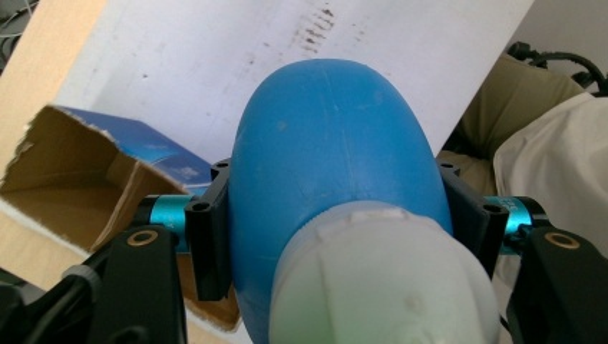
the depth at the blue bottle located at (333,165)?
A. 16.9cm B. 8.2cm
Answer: B.
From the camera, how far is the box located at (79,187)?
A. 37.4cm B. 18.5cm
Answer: A.
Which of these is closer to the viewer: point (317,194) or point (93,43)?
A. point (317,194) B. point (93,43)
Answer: A.
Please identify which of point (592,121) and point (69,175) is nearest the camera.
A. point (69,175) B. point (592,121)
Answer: A.
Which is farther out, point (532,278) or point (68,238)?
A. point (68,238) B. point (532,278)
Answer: A.
